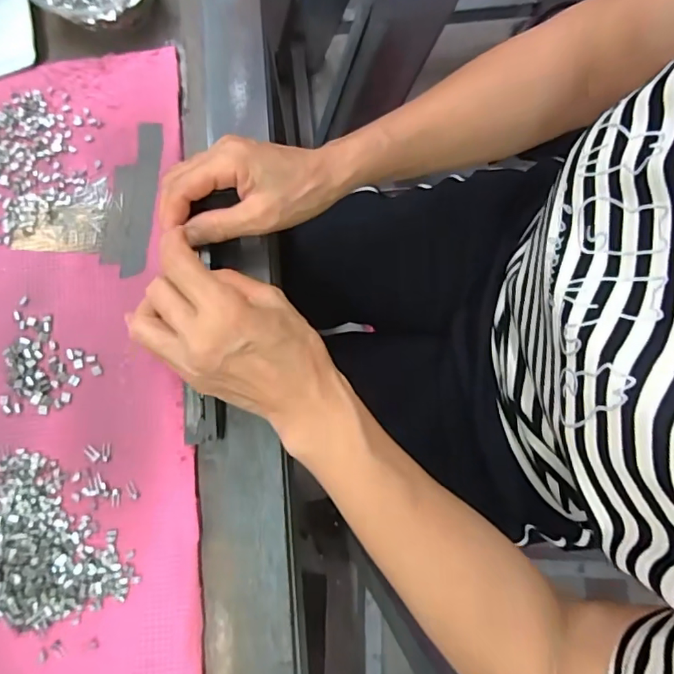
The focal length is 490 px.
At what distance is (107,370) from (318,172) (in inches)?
8.07

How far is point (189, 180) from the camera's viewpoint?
11.86 inches

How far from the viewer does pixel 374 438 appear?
292 millimetres

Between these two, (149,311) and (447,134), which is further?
(447,134)

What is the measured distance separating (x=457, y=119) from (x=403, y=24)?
11.65 inches

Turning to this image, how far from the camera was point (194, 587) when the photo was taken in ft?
1.109

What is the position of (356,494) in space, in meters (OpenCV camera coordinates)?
(0.009, 0.088, 0.292)

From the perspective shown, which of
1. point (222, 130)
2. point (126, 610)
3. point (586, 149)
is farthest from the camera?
point (222, 130)

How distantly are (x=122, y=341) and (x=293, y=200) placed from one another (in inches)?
6.29

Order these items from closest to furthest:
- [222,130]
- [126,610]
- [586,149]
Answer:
1. [586,149]
2. [126,610]
3. [222,130]

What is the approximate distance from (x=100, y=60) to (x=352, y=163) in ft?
0.757

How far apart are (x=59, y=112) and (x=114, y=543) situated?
0.326 m

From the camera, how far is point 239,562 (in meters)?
0.348

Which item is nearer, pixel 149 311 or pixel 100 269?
pixel 149 311

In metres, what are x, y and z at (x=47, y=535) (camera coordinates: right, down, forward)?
(-0.197, 0.132, 0.330)

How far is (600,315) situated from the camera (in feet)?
0.836

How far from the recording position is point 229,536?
34.6cm

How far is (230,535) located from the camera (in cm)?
34.6

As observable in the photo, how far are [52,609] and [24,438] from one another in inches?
4.40

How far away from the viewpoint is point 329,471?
0.964 feet

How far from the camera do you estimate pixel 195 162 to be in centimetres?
30.9

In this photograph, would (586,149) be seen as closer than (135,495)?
Yes

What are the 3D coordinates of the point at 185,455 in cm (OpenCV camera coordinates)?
(-10.7, 8.0, 34.2)
